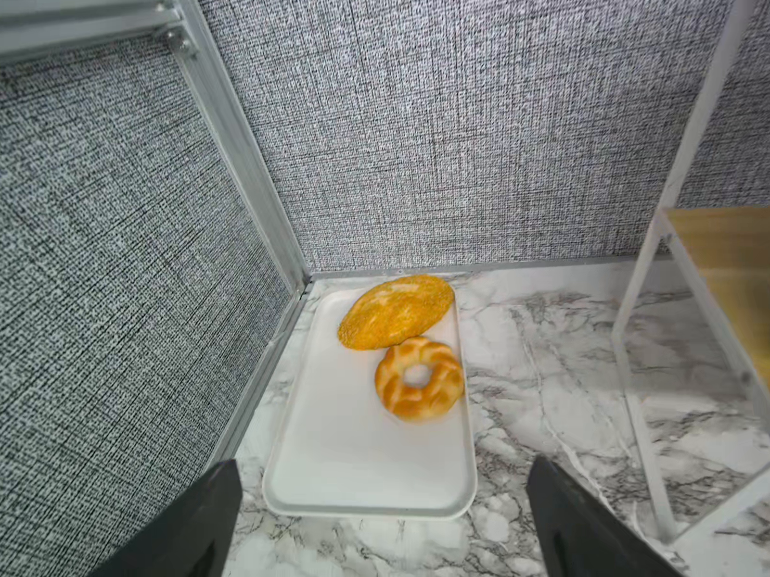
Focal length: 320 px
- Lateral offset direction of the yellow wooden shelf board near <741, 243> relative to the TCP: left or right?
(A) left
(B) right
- B
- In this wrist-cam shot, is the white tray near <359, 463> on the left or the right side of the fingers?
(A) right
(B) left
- B
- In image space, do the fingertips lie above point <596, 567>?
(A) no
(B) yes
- B
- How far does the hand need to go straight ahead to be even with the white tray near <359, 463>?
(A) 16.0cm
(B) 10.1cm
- A
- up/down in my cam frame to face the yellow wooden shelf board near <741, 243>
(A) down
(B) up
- B
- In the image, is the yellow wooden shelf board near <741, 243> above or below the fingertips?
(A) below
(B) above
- B
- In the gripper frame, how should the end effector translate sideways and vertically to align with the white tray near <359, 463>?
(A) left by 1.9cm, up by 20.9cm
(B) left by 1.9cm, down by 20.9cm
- B
